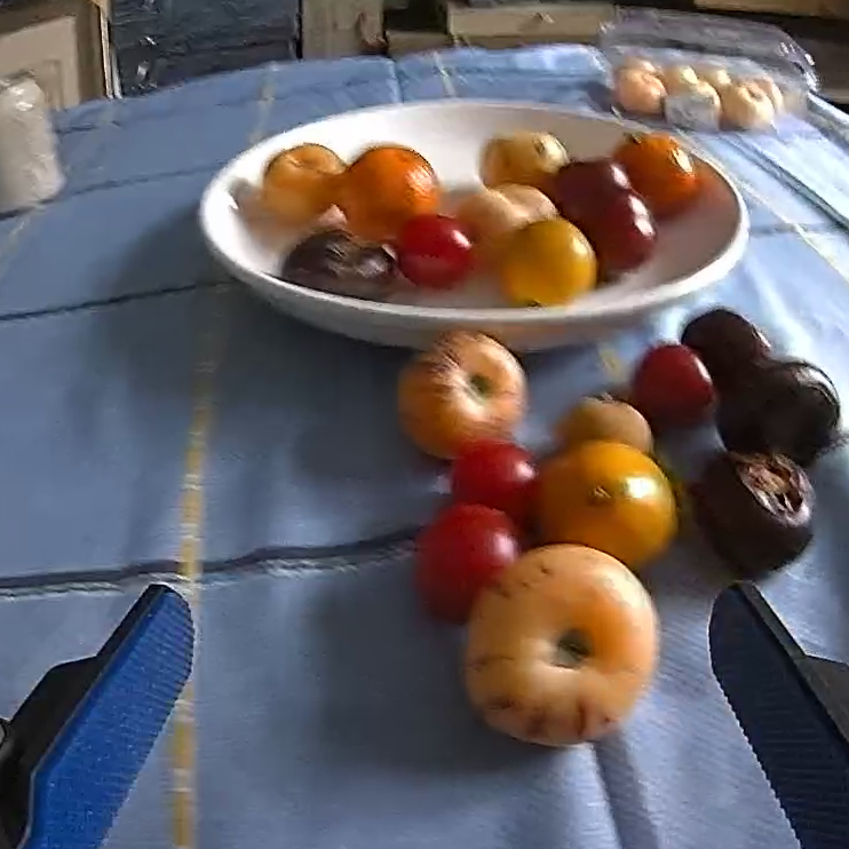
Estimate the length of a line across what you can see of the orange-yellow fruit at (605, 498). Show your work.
Real span ≈ 4.0 cm
Edges: (536, 478), (677, 520)
Span in pixels = √((677 − 536)² + (520 − 478)²) = 147 px
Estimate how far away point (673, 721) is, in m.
0.16
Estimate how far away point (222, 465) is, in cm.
23.0
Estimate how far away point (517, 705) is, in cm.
14.4
